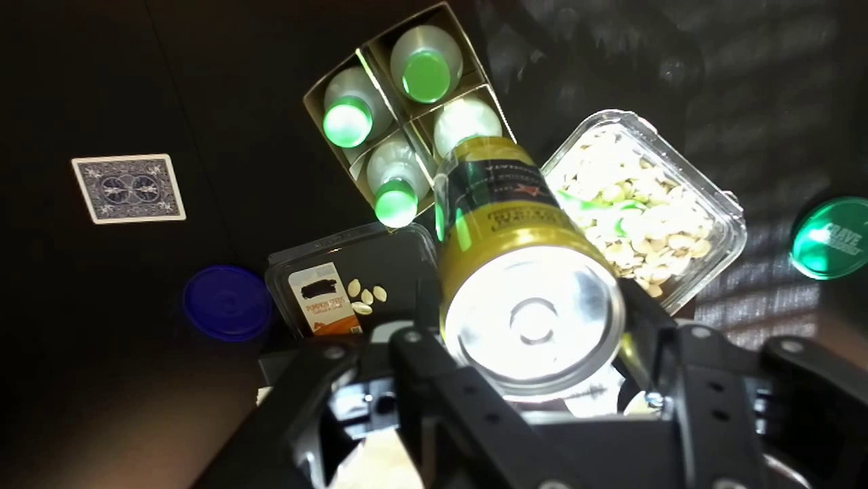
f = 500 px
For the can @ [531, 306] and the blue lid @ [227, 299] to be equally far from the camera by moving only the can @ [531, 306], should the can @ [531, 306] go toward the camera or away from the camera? away from the camera
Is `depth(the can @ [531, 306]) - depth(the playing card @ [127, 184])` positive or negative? negative
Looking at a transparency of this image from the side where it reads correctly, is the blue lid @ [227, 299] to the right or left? left
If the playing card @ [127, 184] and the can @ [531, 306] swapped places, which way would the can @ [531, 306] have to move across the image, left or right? left
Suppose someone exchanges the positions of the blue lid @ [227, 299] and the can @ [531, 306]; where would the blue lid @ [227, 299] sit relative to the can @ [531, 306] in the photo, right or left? right
